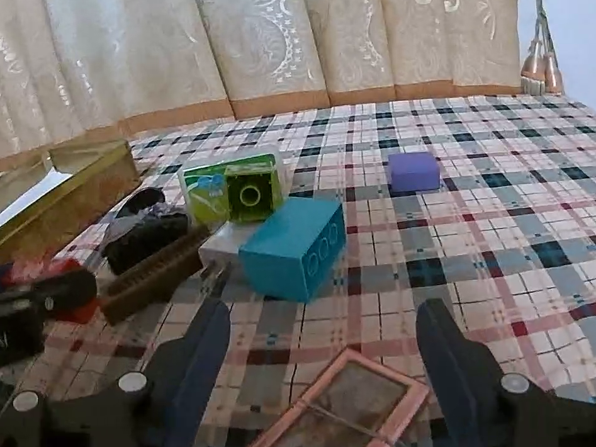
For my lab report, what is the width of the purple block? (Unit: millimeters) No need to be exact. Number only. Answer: 43
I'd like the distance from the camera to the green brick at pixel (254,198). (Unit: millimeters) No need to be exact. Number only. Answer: 248
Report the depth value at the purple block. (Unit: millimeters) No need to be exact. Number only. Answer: 300
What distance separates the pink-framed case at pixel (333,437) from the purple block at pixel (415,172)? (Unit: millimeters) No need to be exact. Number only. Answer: 222
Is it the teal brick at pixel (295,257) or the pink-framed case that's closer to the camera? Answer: pink-framed case
